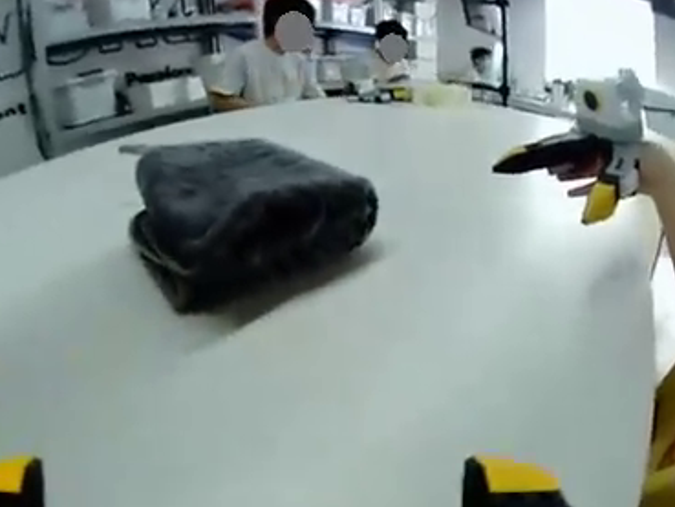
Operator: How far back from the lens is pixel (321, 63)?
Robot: Looks like 308.2 centimeters.
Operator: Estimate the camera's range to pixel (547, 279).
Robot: Looks like 32.2 centimeters.
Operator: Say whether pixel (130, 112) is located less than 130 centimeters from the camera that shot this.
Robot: nope
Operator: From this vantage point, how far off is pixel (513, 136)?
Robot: It's 98.2 centimeters away.
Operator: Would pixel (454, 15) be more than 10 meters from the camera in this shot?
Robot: nope
